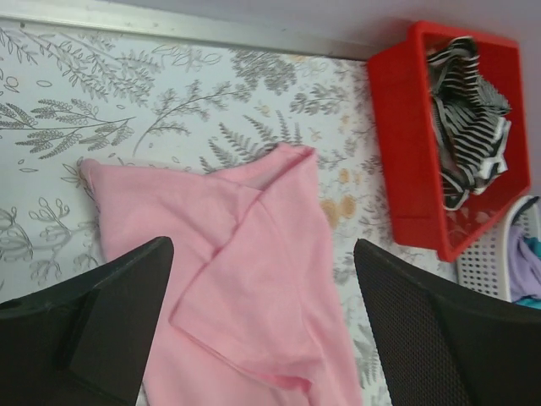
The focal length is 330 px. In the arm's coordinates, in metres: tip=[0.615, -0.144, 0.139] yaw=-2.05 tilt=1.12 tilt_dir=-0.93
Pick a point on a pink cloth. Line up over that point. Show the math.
Pink cloth: at (252, 333)
Where the gripper would land: (147, 238)
Error right in the picture ≈ 0.101 m
Error up in the picture ≈ -0.091 m
Picture right, in the arm's axes = (cos(yaw), sin(yaw)) = (cos(-2.05), sin(-2.05)) = (-0.461, -0.887)
Picture up, in the arm's axes = (-sin(yaw), cos(yaw)) = (0.887, -0.461)
Move = error right × picture right + error up × picture up = 0.101 × (-0.461, -0.887) + (-0.091) × (0.887, -0.461) = (-0.127, -0.048) m
Goal = tip + move = (0.615, -0.144) + (-0.127, -0.048) = (0.488, -0.192) m
Length of the move = √((-0.127)² + (-0.048)²) = 0.136 m
Lined up before the move (within 0.02 m)? 0.136 ≥ 0.02, so no
